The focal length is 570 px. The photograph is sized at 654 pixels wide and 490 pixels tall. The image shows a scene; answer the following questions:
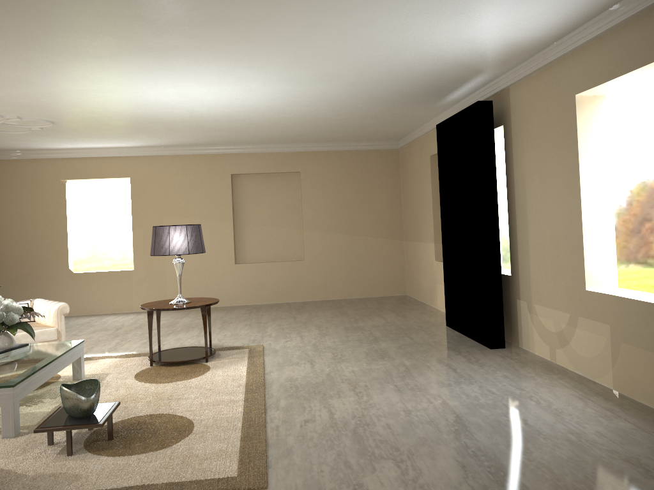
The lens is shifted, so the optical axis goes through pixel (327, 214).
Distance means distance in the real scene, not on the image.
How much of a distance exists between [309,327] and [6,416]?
3478 mm

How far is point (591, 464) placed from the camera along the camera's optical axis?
8.38 ft

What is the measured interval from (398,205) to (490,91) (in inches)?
143

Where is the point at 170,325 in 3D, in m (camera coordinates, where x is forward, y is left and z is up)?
(6.83, 1.89, -1.34)

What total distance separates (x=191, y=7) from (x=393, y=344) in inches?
134

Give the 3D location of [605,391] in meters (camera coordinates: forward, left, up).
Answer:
(3.57, -1.76, -1.12)

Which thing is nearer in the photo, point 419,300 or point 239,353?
point 239,353

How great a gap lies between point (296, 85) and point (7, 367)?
16.3 feet

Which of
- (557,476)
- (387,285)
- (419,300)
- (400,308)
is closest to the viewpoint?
(557,476)

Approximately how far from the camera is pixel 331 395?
12.3 feet

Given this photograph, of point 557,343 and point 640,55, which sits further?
point 557,343

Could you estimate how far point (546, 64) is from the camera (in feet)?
13.7

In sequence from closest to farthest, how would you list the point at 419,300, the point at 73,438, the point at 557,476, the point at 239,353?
the point at 557,476
the point at 73,438
the point at 239,353
the point at 419,300

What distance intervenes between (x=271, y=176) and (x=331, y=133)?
1362 millimetres

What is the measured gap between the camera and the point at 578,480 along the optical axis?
240 centimetres

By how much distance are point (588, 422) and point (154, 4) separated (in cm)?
326

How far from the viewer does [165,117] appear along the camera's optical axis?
611 centimetres

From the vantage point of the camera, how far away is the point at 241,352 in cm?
512

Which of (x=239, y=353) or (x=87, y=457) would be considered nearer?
(x=87, y=457)

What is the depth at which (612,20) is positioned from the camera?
11.1ft

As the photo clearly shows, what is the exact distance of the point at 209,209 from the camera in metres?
8.31

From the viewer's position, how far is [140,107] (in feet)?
18.2

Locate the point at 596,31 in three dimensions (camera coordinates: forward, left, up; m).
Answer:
(3.54, -1.69, 1.15)
